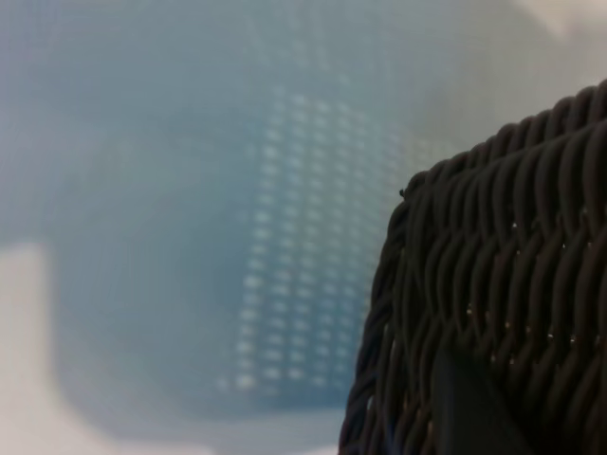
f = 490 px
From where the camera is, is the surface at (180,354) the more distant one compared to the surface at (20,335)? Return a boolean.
True
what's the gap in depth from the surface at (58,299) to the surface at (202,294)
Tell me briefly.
30 mm farther.
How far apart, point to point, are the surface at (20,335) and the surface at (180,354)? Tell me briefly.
About 50 mm.
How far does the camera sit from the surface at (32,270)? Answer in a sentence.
The surface at (32,270) sits about 139 mm away.
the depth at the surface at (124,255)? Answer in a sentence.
It's roughly 156 mm from the lens.
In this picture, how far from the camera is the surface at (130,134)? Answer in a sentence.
That's 157 mm.
